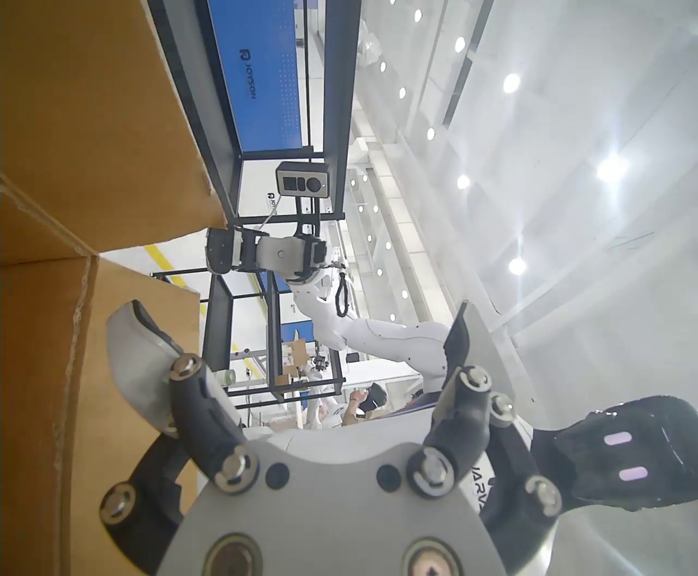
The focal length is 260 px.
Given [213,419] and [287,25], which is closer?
[213,419]

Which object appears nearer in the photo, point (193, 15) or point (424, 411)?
point (424, 411)

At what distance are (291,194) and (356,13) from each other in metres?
0.42

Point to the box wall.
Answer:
(65, 164)

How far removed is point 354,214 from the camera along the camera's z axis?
6.23m

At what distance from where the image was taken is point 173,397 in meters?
0.07

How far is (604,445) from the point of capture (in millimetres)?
372

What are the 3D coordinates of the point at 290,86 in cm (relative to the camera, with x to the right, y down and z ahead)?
(-39.9, -191.0, 234.2)

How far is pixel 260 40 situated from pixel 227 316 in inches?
87.29

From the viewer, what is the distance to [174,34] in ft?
1.44

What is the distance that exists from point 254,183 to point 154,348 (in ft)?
11.53

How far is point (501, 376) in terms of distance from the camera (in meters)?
0.08

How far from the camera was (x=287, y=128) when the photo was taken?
2.68m

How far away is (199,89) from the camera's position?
576 millimetres

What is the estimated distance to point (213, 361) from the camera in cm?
137.0

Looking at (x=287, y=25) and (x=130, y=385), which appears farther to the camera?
(x=287, y=25)

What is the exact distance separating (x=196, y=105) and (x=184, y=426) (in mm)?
698

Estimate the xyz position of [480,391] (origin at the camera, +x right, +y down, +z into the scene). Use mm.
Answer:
(42, 28, 73)
